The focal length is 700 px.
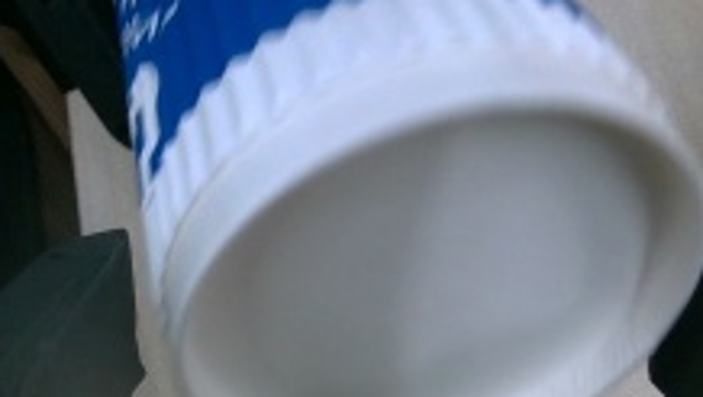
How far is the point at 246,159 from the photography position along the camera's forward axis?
6.5 cm

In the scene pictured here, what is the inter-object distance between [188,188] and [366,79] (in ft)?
0.07

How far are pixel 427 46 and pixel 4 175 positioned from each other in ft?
0.72

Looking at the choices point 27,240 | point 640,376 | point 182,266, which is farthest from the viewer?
point 27,240

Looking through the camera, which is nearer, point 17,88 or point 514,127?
point 514,127

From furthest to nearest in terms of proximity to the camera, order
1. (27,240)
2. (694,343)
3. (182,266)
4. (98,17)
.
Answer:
(27,240) > (98,17) > (694,343) > (182,266)

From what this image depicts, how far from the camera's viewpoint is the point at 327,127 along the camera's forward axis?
2.46 inches

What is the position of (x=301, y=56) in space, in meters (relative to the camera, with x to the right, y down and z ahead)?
(-0.005, -0.013, 0.067)

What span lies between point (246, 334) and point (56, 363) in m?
0.02

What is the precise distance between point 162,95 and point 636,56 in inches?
5.30

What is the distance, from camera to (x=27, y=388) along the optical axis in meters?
0.06

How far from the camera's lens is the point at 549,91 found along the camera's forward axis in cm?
6.4

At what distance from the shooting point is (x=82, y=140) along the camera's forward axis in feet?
0.61

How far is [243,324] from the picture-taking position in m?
0.07

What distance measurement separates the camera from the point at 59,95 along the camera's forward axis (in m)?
0.26

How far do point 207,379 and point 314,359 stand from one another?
13 mm

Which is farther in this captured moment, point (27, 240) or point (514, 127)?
point (27, 240)

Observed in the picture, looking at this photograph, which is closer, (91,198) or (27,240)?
(91,198)

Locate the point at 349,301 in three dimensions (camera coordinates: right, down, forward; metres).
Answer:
(0.000, 0.012, 0.078)

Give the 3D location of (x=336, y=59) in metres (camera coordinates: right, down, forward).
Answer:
(-0.001, -0.013, 0.066)

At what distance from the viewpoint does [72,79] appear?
11.6 centimetres

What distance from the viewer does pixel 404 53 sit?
64 millimetres

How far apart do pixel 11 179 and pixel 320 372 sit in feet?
0.65
